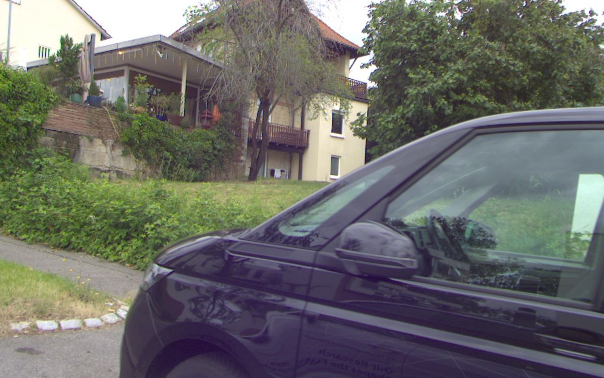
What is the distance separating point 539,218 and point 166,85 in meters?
18.4

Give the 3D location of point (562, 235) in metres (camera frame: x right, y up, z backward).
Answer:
(0.82, -0.14, -1.62)

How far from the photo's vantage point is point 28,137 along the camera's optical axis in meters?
11.1

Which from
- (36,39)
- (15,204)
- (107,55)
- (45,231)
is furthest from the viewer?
(36,39)

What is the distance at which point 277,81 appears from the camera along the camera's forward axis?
14.7m

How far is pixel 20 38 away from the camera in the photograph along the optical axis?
24.6 meters

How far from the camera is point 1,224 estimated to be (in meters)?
9.52

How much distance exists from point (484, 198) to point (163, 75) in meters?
16.8

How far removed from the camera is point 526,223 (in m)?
1.78

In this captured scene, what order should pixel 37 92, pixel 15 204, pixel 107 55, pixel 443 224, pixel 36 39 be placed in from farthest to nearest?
1. pixel 36 39
2. pixel 107 55
3. pixel 37 92
4. pixel 15 204
5. pixel 443 224

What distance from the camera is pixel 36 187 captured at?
940 cm

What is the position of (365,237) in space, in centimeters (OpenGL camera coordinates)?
(23, -16, -180)

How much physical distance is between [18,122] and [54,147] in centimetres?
146

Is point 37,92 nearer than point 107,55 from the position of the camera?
Yes

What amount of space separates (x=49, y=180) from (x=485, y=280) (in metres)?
9.01

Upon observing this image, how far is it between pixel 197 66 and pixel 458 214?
15.2 metres

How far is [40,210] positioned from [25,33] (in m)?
21.0

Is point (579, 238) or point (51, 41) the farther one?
point (51, 41)

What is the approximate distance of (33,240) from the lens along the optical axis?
8.69 metres

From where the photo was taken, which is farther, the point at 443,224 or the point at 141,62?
the point at 141,62

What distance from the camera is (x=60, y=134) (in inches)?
472

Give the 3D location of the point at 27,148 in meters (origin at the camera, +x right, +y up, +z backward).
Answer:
(-6.17, 0.87, -11.04)

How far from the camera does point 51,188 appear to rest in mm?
9516
